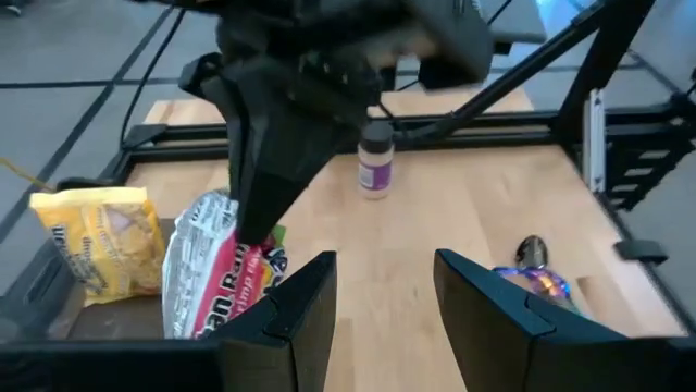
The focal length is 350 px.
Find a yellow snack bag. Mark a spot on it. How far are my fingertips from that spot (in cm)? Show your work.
Where the fingertips would meet: pixel (383, 261), depth ≈ 11.0 cm
Yellow snack bag: pixel (97, 236), depth ≈ 36.7 cm
Forward = object depth - fingertip depth = 36.7 - 11.0 = 25.7 cm
Right of the fingertips ≈ -27.7 cm
Down from the fingertips ≈ 2.0 cm
Straight-line distance = sqrt(forward^2 + right^2 + down^2) = sqrt(25.7^2 + (-27.7)^2 + 2.0^2) = 37.8 cm
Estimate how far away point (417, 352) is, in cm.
38.0
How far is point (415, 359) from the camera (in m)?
0.375
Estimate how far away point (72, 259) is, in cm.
37.1
